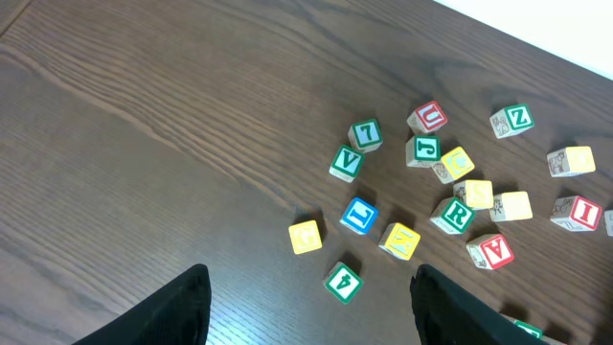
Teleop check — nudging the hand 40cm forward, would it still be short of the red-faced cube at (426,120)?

No.

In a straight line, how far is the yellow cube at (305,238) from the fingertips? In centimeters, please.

24cm.

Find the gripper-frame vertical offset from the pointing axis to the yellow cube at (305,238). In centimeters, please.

14cm down.

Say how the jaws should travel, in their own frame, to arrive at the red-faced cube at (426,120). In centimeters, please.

14cm right, 3cm down, 28cm forward.

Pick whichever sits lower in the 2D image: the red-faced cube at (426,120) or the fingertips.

The fingertips.

